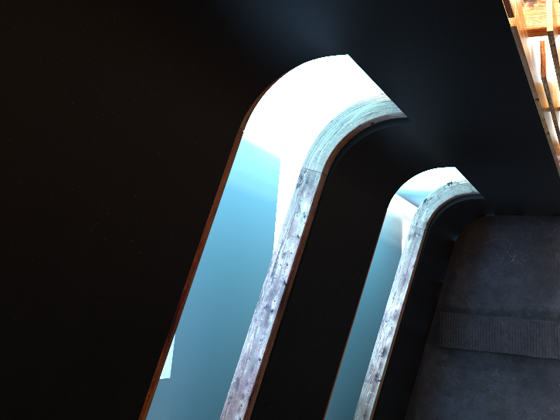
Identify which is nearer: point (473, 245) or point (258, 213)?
point (258, 213)

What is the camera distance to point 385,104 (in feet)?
16.4

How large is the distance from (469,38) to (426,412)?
7099 millimetres

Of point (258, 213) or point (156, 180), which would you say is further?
point (258, 213)

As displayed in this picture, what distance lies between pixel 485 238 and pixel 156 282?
6714 mm

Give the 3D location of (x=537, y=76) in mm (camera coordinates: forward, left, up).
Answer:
(3795, -1465, 751)

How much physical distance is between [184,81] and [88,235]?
0.87m

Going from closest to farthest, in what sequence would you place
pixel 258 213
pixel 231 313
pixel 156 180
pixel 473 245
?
pixel 156 180
pixel 231 313
pixel 258 213
pixel 473 245

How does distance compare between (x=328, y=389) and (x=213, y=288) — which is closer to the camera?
(x=213, y=288)

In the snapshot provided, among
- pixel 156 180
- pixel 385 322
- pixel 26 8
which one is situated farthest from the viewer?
pixel 385 322

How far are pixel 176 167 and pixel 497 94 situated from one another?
205 cm

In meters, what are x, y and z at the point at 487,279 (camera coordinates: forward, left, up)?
(9.32, -2.76, -0.91)

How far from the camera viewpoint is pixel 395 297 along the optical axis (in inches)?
320

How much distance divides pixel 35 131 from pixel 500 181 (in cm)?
531

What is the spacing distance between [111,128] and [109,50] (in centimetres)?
36

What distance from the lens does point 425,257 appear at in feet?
27.4

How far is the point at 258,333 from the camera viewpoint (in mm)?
5155

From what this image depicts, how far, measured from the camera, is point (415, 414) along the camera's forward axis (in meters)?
9.49

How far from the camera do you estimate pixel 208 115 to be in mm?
3591

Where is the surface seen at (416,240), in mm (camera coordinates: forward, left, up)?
(8109, -1601, -347)

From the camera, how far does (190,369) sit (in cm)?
576

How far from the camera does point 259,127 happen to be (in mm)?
6786

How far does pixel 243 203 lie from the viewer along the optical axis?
257 inches
